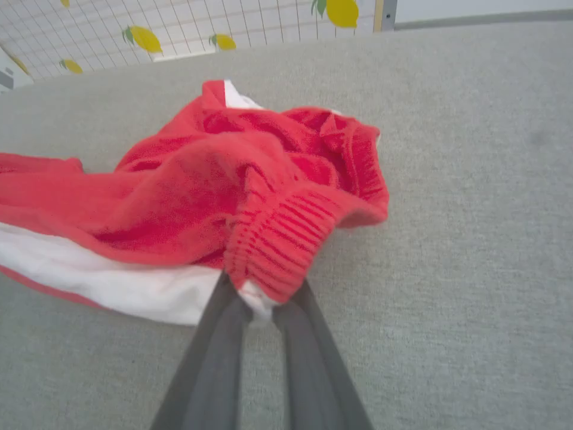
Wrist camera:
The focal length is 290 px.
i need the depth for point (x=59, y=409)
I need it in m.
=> 0.170 metres
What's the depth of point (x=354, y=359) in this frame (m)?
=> 0.163 metres
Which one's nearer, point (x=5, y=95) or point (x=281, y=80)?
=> Point (x=281, y=80)
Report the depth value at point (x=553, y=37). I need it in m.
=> 0.302 metres
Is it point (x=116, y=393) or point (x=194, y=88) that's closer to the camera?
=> Point (x=116, y=393)
